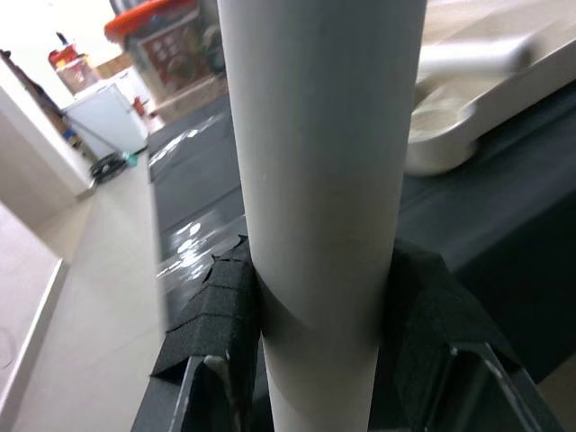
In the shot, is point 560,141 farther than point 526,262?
Yes

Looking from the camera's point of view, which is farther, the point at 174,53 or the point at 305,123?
the point at 174,53

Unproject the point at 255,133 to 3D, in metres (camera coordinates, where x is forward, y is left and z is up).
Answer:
(0.066, 0.007, 0.014)

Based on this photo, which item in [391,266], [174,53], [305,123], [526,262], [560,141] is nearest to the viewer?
[305,123]

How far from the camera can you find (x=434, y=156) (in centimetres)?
29.1

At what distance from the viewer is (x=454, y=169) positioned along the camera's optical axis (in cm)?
29.2

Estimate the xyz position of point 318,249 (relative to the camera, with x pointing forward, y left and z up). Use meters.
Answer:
(0.070, -0.005, -0.007)

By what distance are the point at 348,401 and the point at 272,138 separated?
7.1 cm

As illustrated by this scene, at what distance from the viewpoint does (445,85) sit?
0.325m

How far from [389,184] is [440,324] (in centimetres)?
2.6

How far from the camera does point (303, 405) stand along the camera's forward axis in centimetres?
9.5

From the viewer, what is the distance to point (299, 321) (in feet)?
0.261

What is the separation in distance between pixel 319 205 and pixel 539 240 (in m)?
0.209

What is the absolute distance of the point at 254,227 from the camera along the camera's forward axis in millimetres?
76

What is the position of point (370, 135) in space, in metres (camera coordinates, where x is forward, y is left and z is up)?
(0.063, -0.013, 0.013)

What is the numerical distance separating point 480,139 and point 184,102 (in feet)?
3.742

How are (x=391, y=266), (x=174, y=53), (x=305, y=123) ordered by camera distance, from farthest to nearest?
(x=174, y=53) → (x=391, y=266) → (x=305, y=123)

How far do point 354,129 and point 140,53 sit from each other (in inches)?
53.35

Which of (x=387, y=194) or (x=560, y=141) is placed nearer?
(x=387, y=194)

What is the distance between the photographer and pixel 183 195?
0.484 meters

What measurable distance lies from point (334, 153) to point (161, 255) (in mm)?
346

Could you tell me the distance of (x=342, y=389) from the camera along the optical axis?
9.1 cm

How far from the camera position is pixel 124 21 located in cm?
116.1
